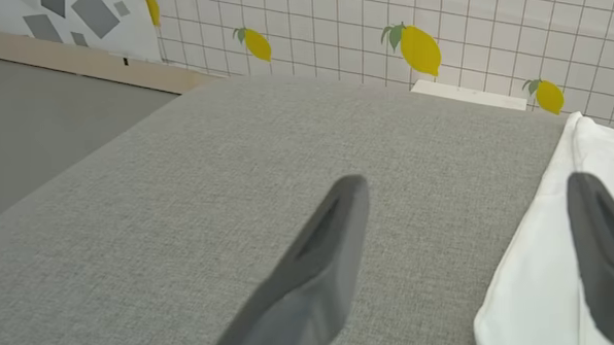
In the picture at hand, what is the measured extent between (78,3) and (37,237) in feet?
3.22

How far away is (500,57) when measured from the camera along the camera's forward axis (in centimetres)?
85.0

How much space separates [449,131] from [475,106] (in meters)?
0.05

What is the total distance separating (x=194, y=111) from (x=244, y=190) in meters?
0.14

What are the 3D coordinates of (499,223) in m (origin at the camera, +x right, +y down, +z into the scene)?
(0.110, 0.030, 0.282)

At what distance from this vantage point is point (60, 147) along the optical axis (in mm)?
1064

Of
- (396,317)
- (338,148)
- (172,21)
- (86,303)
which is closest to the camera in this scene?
(396,317)

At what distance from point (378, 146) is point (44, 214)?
20.6 centimetres

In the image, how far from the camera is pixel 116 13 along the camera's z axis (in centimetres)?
115.0

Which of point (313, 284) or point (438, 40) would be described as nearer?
point (313, 284)

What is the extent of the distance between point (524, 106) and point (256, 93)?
579 mm

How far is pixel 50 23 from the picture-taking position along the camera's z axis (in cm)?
123.6

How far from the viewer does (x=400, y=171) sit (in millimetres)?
335

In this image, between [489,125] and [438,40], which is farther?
[438,40]

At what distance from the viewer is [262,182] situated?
34.0 centimetres

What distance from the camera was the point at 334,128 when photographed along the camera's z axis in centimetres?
39.2

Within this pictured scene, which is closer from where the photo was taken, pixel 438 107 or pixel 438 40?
pixel 438 107

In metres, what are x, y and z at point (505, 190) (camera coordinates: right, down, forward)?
(0.125, 0.011, 0.309)

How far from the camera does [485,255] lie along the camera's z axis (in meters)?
0.26

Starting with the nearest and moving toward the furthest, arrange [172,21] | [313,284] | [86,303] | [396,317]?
[313,284] → [396,317] → [86,303] → [172,21]

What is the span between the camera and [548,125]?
38.4 centimetres

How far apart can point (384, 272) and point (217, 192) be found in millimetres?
125

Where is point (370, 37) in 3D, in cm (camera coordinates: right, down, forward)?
(11.4, -25.3, 94.0)
